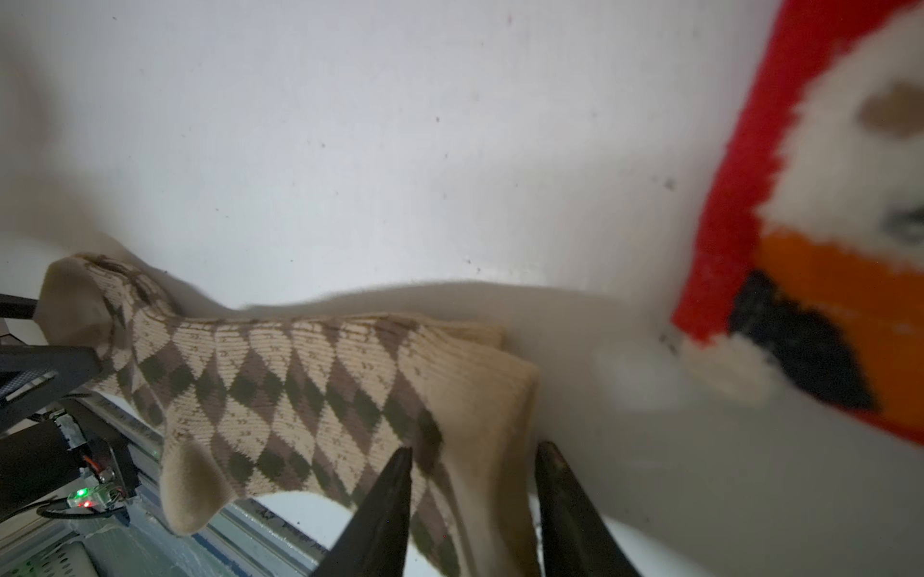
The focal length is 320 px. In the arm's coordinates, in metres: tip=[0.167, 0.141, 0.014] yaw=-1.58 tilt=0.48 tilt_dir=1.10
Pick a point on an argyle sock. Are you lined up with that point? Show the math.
Argyle sock: at (287, 403)
Spot straight below the gripper: (464, 469)
Gap right in the picture ≈ -0.084 m
Gap up in the picture ≈ -0.007 m (measured in the arm's xy plane; from this camera angle, the point appears above the landing spot)
Picture right, in the arm's axes = (cos(yaw), sin(yaw)) = (cos(-1.58), sin(-1.58)) = (-0.009, -1.000)
Picture up, in the arm's axes = (-sin(yaw), cos(yaw)) = (1.000, -0.009)
Move = gap right * picture right + gap up * picture up = -0.084 * (-0.009, -1.000) + (-0.007) * (1.000, -0.009) = (-0.006, 0.084) m
New position = tip + move = (0.167, 0.141) + (-0.006, 0.084) = (0.161, 0.225) m
Length of the move = sqrt((-0.006)^2 + 0.084^2) = 0.084 m
Lined up (within 0.02 m)? 0.084 >= 0.02, so no
